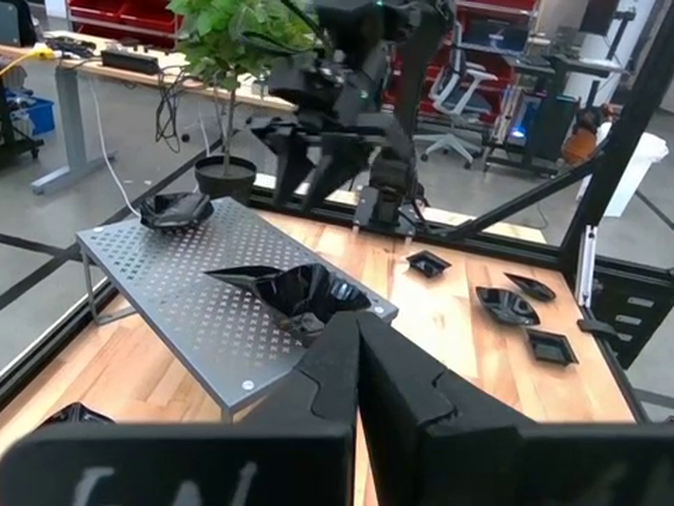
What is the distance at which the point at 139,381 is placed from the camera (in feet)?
1.72

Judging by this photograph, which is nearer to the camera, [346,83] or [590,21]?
[346,83]

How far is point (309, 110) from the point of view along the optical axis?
472 mm

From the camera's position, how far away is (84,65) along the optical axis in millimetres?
2071

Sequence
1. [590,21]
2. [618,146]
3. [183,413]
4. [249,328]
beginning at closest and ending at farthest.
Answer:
[249,328]
[183,413]
[618,146]
[590,21]

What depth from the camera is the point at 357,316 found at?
0.10 m

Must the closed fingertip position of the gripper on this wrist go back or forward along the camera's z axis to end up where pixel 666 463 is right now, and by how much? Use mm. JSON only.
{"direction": "back", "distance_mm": 74}

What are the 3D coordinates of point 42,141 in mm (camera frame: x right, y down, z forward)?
(-2089, -792, 3116)

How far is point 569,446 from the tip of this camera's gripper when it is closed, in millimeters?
75

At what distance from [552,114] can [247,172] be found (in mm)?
3614

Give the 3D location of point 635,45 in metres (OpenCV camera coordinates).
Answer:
(2.329, -1.620, 3.644)

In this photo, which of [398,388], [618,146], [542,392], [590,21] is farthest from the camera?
[590,21]

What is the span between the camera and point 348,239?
35.23 inches

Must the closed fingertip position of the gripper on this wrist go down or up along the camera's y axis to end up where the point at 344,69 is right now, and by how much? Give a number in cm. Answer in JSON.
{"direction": "up", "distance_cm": 20.6}

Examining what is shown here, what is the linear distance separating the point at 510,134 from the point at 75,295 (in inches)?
143.38

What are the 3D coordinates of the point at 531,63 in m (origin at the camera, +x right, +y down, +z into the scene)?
(1.528, -1.489, 3.645)

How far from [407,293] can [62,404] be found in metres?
0.52

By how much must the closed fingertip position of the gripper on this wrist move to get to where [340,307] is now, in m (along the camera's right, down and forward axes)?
(-0.002, 0.035, 0.353)

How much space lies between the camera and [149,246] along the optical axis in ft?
1.74

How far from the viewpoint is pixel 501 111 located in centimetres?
398.8

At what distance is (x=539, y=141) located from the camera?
3913 millimetres

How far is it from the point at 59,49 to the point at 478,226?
2.33 meters

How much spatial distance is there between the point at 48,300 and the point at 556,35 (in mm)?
4018

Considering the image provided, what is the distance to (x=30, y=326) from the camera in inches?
69.48

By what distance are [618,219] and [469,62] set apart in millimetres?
1774

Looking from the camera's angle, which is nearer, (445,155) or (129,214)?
(129,214)

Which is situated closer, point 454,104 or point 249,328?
point 249,328
